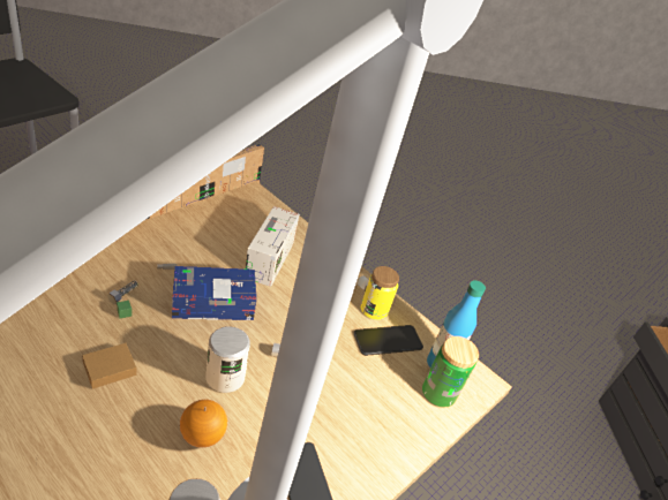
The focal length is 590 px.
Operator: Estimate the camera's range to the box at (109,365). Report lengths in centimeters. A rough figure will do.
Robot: 107 cm
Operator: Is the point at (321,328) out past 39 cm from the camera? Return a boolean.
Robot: true
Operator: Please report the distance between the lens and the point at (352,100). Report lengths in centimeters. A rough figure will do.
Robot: 39 cm
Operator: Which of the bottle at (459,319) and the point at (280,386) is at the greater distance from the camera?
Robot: the bottle at (459,319)
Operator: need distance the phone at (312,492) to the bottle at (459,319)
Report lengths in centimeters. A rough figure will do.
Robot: 43 cm
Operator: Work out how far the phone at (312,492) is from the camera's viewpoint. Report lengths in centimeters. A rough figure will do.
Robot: 98 cm
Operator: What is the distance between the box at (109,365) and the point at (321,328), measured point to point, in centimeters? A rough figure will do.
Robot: 70 cm
